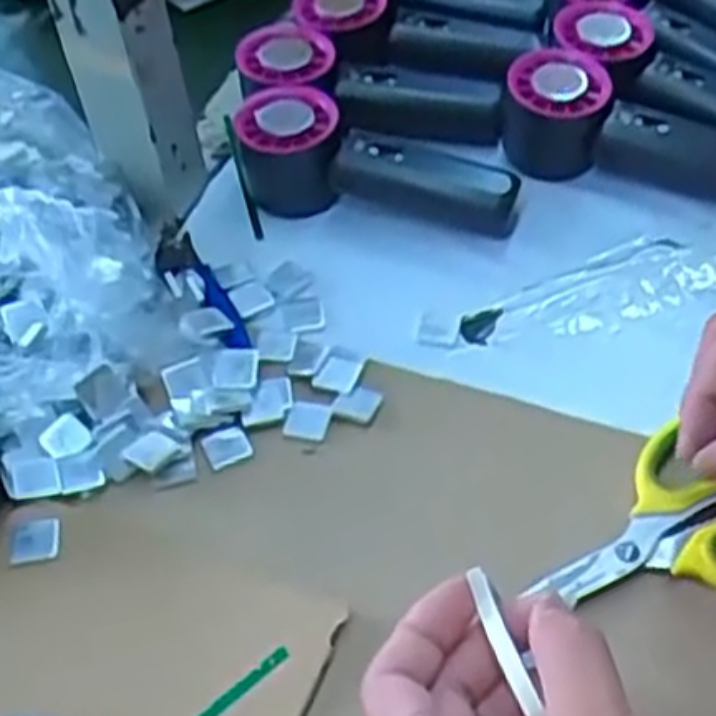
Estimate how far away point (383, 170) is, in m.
0.595
